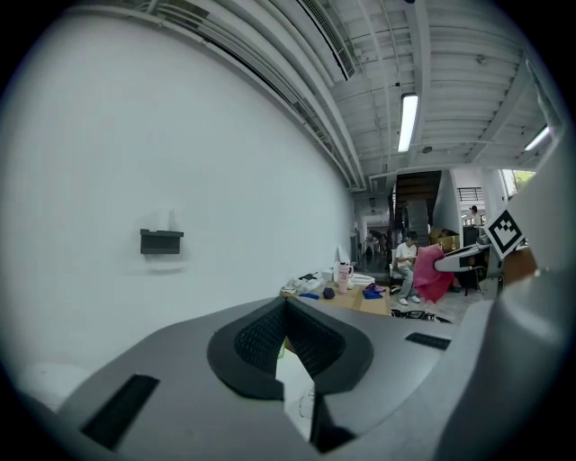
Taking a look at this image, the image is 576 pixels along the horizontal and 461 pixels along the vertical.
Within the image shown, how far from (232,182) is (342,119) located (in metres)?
1.575

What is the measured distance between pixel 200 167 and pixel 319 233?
140.5 centimetres

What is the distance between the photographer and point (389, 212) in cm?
331.4

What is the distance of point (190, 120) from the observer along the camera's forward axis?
49.2cm

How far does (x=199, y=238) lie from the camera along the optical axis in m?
0.569

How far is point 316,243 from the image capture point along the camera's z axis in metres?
1.566

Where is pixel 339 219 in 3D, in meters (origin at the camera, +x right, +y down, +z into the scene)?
(1.049, -0.265, 2.455)

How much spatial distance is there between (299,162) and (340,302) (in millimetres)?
1351

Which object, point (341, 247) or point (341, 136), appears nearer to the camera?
point (341, 136)

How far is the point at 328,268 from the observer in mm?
1553

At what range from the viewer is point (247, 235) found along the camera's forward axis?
79.9 cm

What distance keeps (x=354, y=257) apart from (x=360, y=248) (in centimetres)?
41.8

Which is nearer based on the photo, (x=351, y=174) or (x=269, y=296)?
(x=269, y=296)

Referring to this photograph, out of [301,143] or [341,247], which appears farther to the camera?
[341,247]

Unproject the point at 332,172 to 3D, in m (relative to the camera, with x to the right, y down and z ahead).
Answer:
(0.904, -1.139, 2.343)

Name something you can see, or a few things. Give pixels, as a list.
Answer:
- cloth [430, 272]

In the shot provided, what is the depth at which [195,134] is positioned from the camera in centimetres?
52.7

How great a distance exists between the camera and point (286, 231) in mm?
1114
